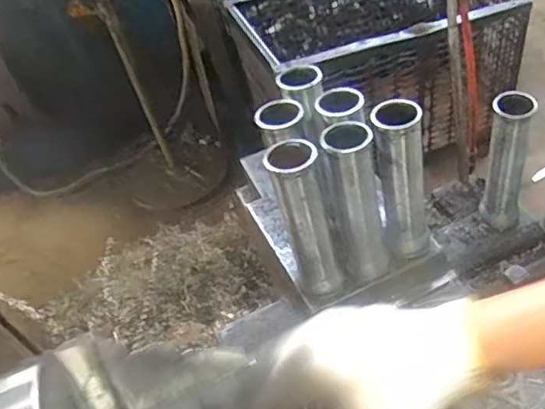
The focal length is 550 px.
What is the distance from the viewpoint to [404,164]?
589 millimetres

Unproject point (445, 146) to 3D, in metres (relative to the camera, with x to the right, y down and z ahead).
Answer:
(0.571, -0.192, 1.775)

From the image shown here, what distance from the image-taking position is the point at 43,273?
7.147ft

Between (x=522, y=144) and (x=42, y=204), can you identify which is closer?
(x=522, y=144)

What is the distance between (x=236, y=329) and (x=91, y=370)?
0.238 metres

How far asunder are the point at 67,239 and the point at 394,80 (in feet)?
4.232

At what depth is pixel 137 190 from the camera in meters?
2.194

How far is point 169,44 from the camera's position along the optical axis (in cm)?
227.7

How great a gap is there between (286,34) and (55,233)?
1.104 meters

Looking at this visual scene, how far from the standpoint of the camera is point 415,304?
64.7cm

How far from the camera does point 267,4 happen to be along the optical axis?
84.75 inches

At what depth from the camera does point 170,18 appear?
223.1 centimetres

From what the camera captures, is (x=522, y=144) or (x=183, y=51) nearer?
(x=522, y=144)

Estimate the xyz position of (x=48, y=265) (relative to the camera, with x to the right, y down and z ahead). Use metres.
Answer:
(-0.768, 0.234, 2.178)

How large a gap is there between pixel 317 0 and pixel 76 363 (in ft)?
6.217

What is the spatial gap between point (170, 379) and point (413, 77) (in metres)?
1.405

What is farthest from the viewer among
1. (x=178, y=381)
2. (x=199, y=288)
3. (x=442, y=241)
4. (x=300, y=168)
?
(x=199, y=288)

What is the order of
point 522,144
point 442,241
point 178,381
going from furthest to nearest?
point 442,241 > point 522,144 > point 178,381

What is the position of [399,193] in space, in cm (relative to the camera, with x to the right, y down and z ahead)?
(14.4, -1.2, 61.4)

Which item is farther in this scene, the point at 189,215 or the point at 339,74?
the point at 189,215

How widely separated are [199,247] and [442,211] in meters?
0.780

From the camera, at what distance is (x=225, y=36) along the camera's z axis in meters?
2.224

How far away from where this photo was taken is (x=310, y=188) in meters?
0.568
